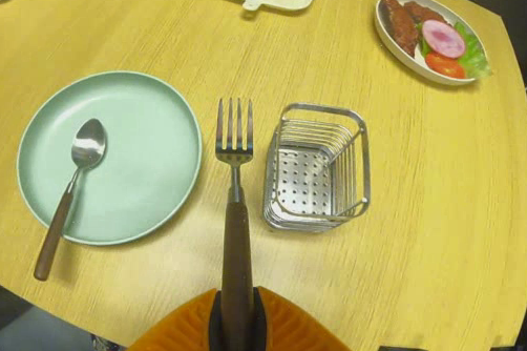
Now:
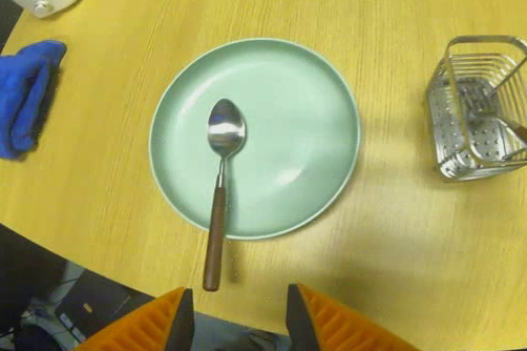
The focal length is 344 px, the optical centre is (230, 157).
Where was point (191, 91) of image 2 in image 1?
[70, 106]
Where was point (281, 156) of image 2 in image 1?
[130, 179]
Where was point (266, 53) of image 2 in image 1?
[142, 87]
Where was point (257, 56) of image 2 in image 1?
[134, 88]
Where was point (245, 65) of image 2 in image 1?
[121, 94]
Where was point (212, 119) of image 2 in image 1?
[80, 133]
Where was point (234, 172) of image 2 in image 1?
[86, 184]
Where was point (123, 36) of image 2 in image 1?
[34, 41]
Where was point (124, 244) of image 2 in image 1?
out of view
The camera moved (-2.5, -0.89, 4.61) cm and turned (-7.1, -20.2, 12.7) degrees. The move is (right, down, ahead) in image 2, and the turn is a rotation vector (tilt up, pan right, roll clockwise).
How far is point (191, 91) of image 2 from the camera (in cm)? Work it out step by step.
Same point in image 1: (70, 106)
Lens distortion: too large to triangulate
Depth by eye ≈ 35.5 cm
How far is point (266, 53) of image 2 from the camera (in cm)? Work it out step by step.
Same point in image 1: (142, 87)
Lens distortion: too large to triangulate
Depth by eye ≈ 32.9 cm
